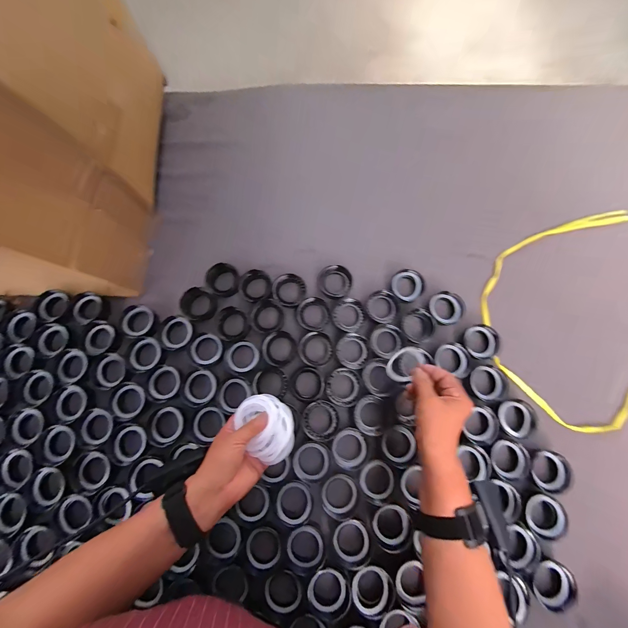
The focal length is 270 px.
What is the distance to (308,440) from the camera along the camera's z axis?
48.6cm

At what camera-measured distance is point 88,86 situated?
40.8 centimetres

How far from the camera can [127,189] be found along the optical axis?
1.657 ft

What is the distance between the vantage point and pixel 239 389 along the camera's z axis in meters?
0.511

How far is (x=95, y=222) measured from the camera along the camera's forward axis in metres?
0.444

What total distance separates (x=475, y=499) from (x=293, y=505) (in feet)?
0.953

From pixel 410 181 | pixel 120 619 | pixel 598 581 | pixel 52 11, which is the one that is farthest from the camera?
pixel 410 181

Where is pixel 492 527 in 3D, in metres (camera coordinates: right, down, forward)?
(0.218, 0.261, 0.331)

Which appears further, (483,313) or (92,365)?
(483,313)

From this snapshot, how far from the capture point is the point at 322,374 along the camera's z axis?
1.696 ft

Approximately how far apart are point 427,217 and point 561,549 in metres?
0.856

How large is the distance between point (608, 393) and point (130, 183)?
103.8 cm

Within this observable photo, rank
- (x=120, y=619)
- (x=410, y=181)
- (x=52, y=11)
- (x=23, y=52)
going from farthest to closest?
(x=410, y=181) → (x=52, y=11) → (x=23, y=52) → (x=120, y=619)

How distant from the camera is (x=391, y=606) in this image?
1.387ft

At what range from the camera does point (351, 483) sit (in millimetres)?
477

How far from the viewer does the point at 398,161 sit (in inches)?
32.54

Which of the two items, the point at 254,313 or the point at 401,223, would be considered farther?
the point at 401,223

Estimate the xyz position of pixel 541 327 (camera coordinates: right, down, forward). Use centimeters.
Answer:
(56.5, 3.4, 67.3)

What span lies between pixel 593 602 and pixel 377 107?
47.46 inches

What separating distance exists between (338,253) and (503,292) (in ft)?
1.554

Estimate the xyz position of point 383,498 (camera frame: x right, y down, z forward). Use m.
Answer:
(0.120, 0.317, 0.465)

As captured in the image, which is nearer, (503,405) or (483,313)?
(503,405)

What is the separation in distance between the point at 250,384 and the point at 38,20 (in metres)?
0.592
